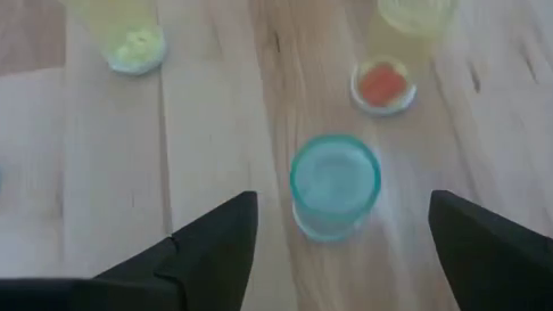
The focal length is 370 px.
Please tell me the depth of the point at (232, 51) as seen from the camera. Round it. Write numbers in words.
seven inches
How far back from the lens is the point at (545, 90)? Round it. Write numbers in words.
six inches
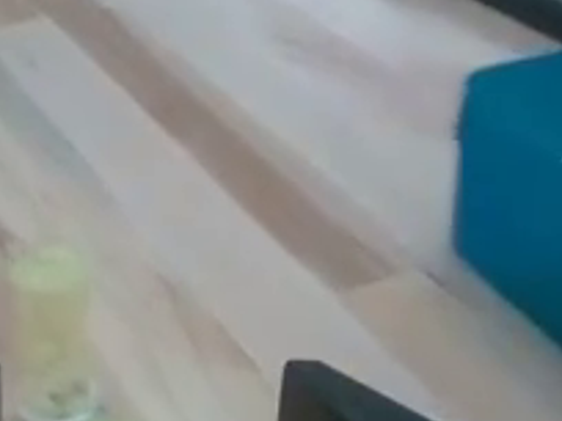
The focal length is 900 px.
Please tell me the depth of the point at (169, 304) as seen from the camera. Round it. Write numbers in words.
thirteen inches
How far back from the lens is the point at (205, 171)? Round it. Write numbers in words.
fifteen inches
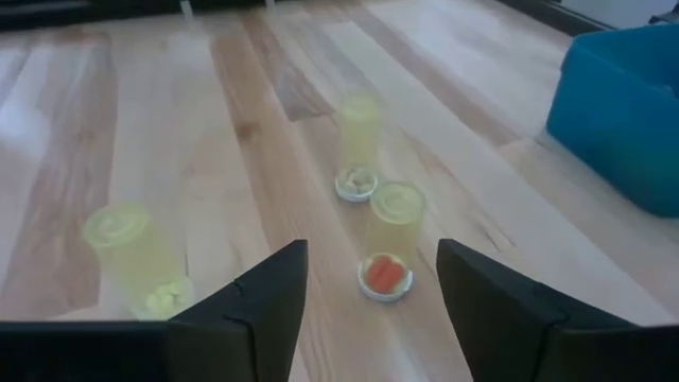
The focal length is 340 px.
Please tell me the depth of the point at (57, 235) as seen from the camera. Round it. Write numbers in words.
eight inches
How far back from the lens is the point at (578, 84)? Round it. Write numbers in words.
nine inches
